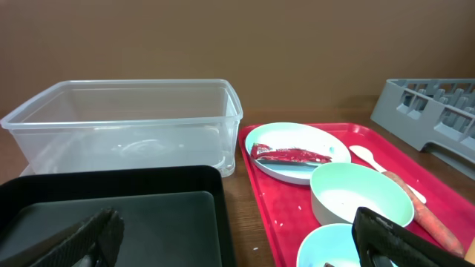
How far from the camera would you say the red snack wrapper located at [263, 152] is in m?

0.403 m

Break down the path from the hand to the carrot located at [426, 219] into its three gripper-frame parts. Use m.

0.238 m to the right; 0.156 m down; 0.152 m forward

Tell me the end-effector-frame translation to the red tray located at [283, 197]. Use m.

0.066 m to the right; 0.164 m down; 0.203 m forward

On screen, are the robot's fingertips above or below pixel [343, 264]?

above

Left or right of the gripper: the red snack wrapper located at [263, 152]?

right

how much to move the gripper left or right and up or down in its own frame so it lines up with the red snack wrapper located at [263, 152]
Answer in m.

0.042 m to the right; 0.132 m down

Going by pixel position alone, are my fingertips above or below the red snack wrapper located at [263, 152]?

below

